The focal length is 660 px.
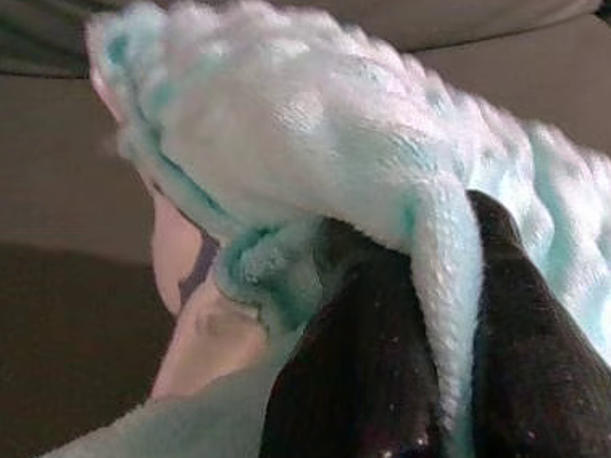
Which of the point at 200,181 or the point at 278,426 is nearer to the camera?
the point at 278,426

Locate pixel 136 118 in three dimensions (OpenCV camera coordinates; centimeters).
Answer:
(-3.5, -2.4, 14.1)

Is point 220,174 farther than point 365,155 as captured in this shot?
Yes

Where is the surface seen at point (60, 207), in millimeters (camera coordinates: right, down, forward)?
(-131, -12, 367)

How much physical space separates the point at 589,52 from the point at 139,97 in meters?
0.45

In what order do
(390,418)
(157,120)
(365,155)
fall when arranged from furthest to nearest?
(157,120) → (365,155) → (390,418)

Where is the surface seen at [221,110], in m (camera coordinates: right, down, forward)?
(-0.015, -0.021, 0.116)

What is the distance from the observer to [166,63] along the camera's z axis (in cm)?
14.6

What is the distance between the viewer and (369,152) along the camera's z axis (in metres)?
0.08

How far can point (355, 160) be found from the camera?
8.3 cm

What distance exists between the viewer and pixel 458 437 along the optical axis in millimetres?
63

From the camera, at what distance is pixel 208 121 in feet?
0.39

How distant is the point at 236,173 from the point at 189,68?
0.132ft

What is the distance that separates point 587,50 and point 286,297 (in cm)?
47.3

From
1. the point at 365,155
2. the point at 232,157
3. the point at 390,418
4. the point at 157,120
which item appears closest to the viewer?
the point at 390,418

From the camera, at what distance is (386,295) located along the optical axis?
0.07 metres

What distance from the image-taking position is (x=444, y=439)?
0.06 m

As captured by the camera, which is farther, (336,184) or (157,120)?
(157,120)

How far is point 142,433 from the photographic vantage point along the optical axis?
8.2 cm

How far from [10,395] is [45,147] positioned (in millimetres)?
153

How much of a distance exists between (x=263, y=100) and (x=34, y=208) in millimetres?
293

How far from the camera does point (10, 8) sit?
41.0 cm
